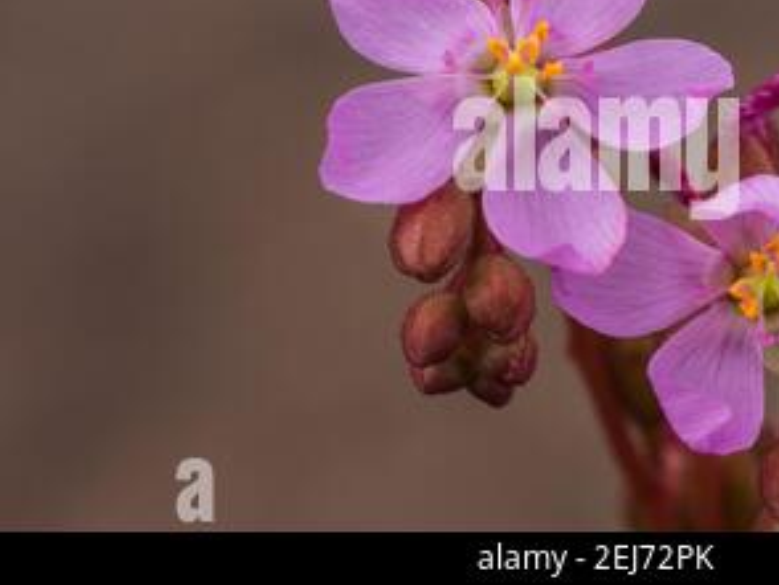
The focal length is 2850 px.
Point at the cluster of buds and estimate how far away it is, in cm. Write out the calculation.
Position in the image: (465, 305)
Edges: (433, 194), (494, 406)
Apparent size = √((494 - 433)² + (406 - 194)²) = 221 px
Actual size ≈ 1.1 cm
Distance from the camera = focal length × actual size / apparent size = 2850 × 1.1 / 221 = 14.2 cm
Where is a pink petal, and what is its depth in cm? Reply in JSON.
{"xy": [645, 281], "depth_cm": 13.7}
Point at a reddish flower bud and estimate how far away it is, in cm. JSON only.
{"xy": [433, 234], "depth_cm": 13.6}
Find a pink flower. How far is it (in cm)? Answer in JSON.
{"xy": [507, 56], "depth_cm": 14.4}
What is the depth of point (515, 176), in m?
0.14
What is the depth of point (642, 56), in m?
0.14
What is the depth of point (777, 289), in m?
0.14
